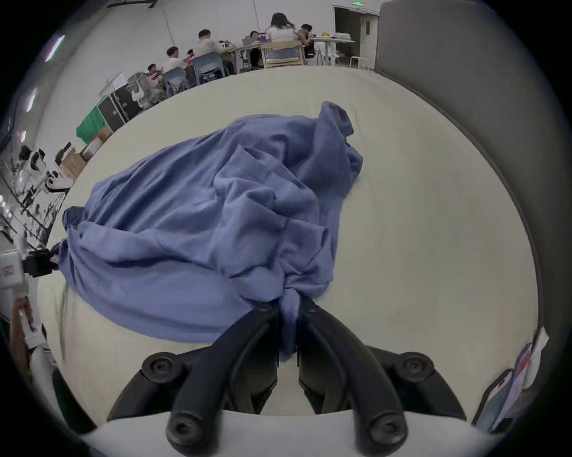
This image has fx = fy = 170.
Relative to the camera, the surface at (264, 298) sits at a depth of 93 mm.
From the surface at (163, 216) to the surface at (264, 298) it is 128 mm.
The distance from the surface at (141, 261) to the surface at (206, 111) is 424 mm.
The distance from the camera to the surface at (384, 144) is 207 mm.
